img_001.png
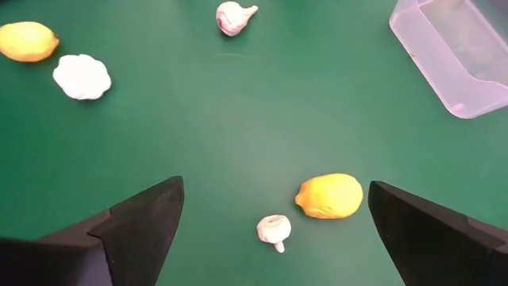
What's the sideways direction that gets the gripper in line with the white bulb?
left
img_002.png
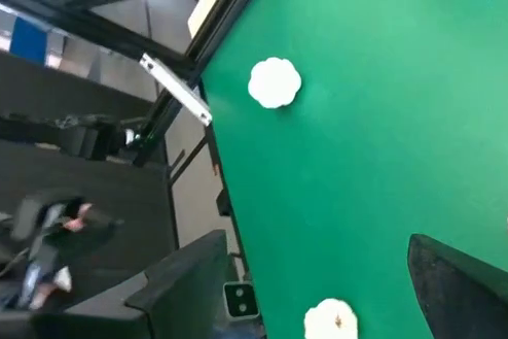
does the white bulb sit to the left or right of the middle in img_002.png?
right
